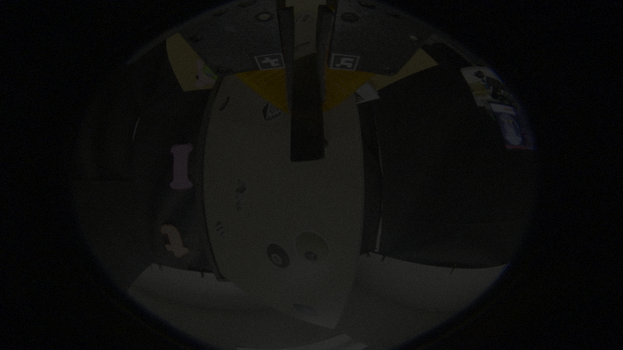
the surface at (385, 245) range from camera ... 40.3 in
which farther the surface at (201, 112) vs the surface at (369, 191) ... The surface at (369, 191)
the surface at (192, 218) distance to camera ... 28.5 in
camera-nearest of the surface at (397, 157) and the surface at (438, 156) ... The surface at (438, 156)
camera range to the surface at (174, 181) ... 26.8 in
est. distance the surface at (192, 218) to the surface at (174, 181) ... 11.2 in
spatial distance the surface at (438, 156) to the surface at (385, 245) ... 34.3 in
